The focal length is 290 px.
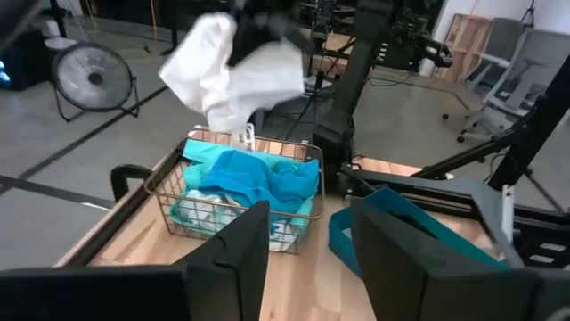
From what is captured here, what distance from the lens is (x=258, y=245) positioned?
79mm

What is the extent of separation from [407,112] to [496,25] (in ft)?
3.895

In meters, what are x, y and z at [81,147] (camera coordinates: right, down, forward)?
(-1.483, -0.113, 2.064)

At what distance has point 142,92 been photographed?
2.924 m

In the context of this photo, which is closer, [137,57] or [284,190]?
[284,190]

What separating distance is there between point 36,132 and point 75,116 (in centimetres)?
31.6

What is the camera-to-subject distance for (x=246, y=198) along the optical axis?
45.8cm

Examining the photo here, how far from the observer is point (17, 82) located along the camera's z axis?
2.600 metres

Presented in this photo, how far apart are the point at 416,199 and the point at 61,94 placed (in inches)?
104.53

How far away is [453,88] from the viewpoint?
4392mm

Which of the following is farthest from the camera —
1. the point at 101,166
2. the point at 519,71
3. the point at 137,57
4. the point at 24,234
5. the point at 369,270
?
the point at 137,57

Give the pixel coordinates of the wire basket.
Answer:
(169, 182)

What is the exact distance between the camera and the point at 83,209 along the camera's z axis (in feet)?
5.245

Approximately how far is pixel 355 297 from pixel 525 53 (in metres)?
2.947

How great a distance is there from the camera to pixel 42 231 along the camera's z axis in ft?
4.745

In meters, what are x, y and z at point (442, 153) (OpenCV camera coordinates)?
(1.441, -0.088, 2.661)

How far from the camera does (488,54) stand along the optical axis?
2.810 m

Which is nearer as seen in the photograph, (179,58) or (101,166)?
(179,58)
